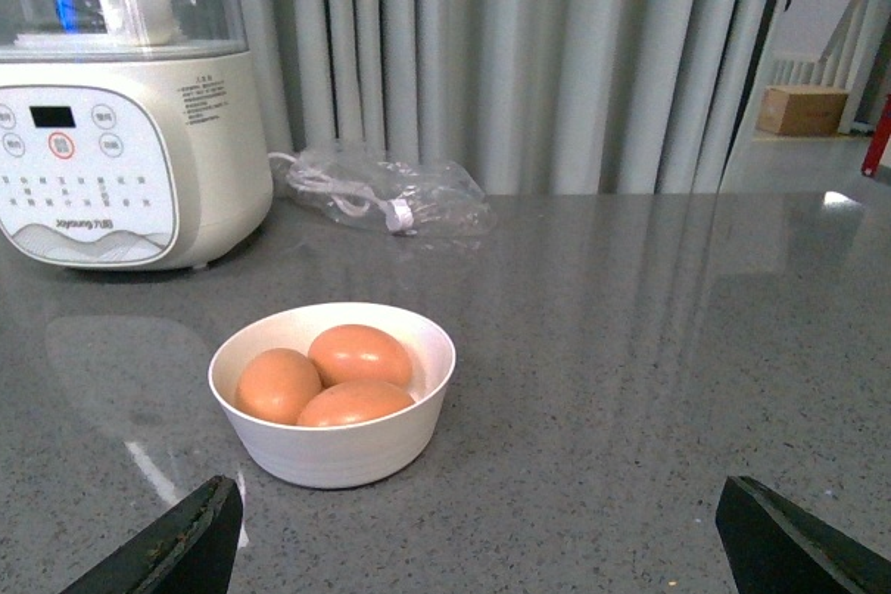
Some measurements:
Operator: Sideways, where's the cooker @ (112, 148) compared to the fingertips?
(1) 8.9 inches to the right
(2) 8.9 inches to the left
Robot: (2) 8.9 inches to the left
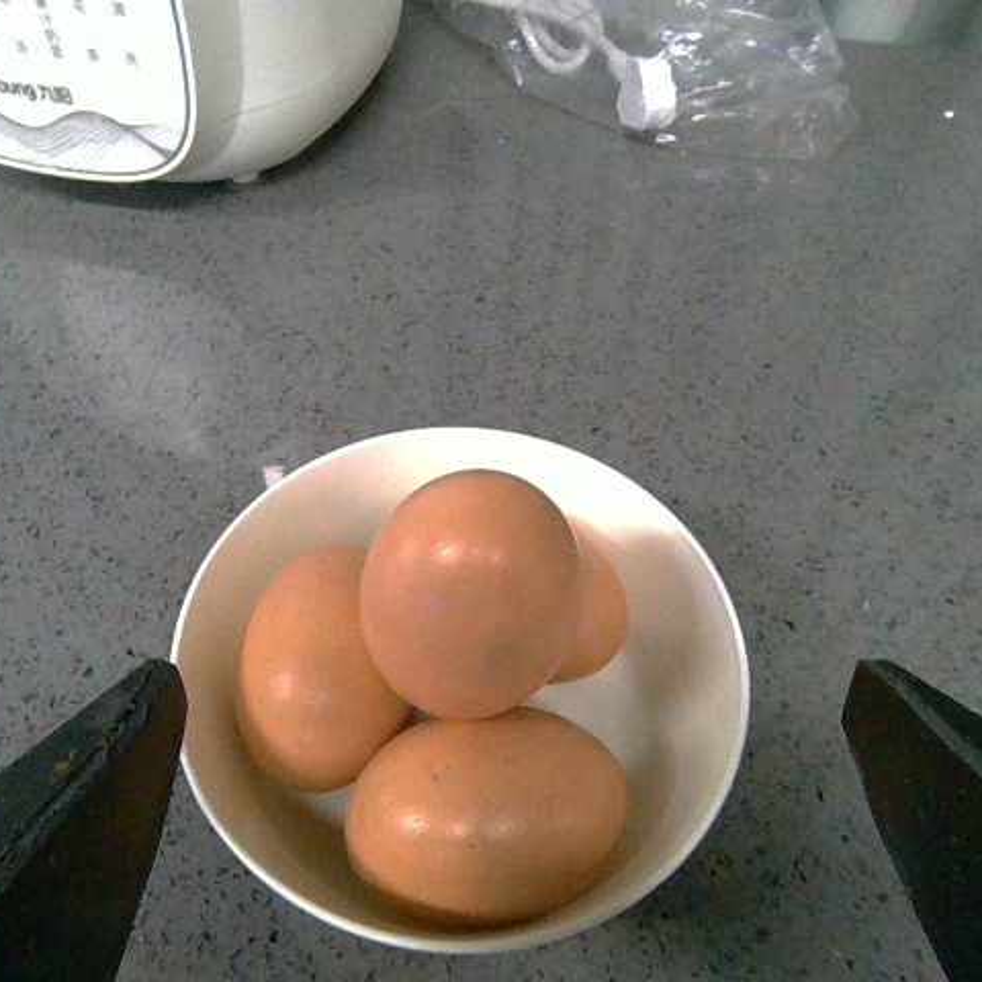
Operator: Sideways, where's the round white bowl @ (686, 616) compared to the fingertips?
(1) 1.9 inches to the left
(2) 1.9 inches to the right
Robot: (2) 1.9 inches to the right
